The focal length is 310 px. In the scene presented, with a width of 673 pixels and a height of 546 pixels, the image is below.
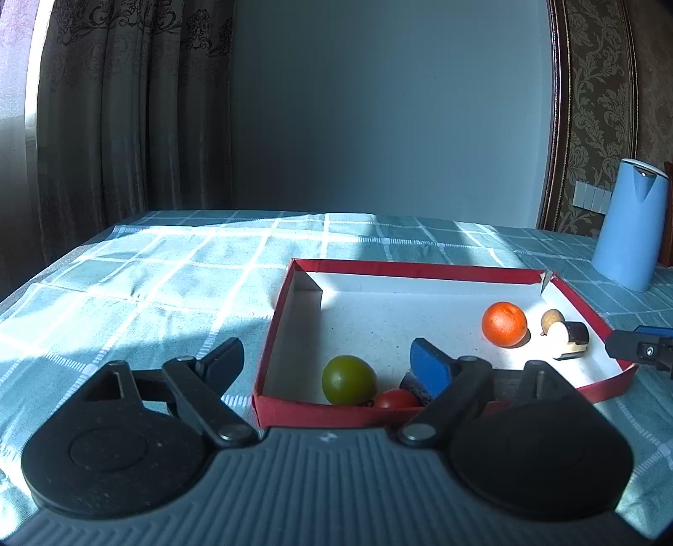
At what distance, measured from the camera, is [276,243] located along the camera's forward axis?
450 mm

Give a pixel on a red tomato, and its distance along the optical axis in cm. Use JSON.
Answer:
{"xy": [396, 399], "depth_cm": 17.0}

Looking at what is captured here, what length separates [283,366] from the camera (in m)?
0.22

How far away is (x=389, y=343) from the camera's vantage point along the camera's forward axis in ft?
0.84

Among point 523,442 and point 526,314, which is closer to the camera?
point 523,442

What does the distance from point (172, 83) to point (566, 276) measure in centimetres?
110.9

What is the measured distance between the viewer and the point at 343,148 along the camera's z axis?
1108 mm

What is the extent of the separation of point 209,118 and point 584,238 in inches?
52.66

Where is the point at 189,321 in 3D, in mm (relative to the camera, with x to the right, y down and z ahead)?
(-127, 51, 266)

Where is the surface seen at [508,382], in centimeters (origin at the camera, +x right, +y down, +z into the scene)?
(5.9, 3.8, 8.5)

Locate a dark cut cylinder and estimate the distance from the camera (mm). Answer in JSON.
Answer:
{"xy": [570, 338], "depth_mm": 210}

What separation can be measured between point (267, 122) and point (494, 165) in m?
0.88

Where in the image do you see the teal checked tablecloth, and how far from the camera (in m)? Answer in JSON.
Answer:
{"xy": [147, 286], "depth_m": 0.317}

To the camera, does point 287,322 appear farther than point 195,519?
Yes

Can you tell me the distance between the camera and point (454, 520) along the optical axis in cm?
3.5

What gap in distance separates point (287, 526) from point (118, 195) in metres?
0.90

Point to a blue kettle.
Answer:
(631,225)

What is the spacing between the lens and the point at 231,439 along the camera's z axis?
57 millimetres

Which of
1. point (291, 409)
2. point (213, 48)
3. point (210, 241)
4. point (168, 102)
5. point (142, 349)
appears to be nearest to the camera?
point (291, 409)

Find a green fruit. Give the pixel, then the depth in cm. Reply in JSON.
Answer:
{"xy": [348, 379], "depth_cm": 17.9}

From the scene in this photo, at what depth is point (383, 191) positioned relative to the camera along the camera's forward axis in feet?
3.72

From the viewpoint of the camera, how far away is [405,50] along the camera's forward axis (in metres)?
0.90

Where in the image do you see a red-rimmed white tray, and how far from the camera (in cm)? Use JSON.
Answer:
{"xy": [412, 269], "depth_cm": 32.9}
